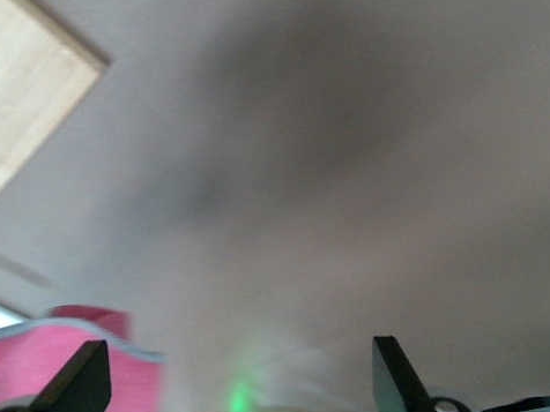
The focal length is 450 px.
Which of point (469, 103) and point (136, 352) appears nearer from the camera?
point (136, 352)

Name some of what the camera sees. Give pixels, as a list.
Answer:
- cloth [47,375]

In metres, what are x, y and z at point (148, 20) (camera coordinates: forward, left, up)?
(0.393, 0.114, 0.168)

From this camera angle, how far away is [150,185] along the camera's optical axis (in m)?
0.535

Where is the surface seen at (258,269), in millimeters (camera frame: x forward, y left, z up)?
(622, 23, -87)

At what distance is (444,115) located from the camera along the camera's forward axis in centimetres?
42.5

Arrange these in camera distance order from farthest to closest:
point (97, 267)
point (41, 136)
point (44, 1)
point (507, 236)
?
point (97, 267), point (507, 236), point (41, 136), point (44, 1)

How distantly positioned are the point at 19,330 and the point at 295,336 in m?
0.504

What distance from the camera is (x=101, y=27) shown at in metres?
0.403

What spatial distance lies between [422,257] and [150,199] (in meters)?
0.346

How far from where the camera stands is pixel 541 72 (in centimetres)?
38.4

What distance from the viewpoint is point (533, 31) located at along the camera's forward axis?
36.1 centimetres

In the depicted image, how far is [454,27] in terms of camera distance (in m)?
0.366

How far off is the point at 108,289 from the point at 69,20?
1.403 ft

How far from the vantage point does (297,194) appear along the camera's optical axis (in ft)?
1.702

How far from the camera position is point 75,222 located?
1.959 ft

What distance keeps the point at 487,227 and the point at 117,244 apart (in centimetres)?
47.4

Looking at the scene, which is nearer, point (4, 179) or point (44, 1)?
point (44, 1)
